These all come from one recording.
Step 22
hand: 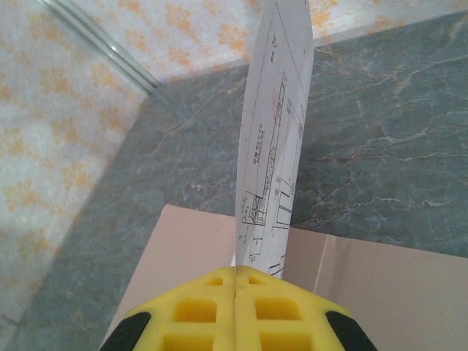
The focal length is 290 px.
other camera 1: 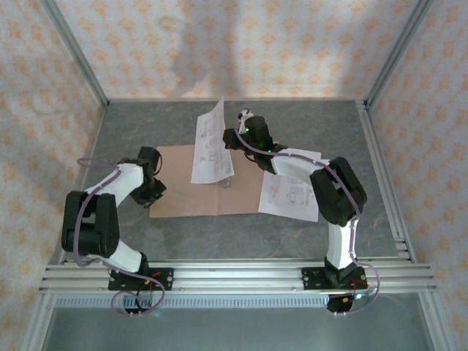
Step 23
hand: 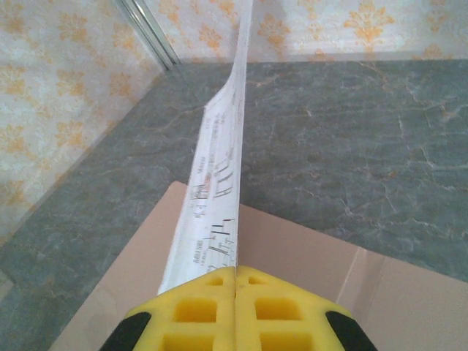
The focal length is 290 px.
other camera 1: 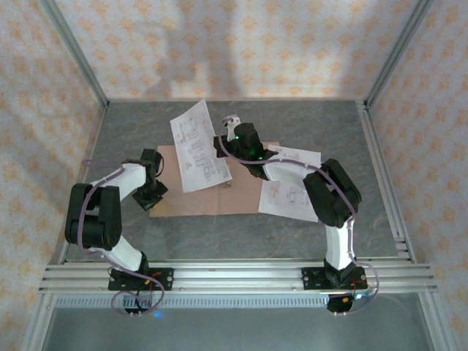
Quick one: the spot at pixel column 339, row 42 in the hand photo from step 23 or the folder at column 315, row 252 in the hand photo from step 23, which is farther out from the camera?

Farther: the spot at pixel column 339, row 42 in the hand photo from step 23

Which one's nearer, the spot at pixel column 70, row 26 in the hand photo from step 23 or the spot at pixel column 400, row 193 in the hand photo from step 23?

It looks like the spot at pixel column 400, row 193 in the hand photo from step 23 is nearer.

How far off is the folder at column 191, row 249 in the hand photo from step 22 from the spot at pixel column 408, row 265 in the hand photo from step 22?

I'd say 214 mm.

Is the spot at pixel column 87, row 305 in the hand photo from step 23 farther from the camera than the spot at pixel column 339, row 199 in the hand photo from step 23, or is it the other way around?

That's the spot at pixel column 87, row 305 in the hand photo from step 23.

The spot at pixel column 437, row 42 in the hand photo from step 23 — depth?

I'd estimate 320 mm.

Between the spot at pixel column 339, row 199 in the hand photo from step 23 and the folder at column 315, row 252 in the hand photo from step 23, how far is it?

Straight line: 56 mm.

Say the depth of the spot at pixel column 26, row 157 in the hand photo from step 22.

520 mm.

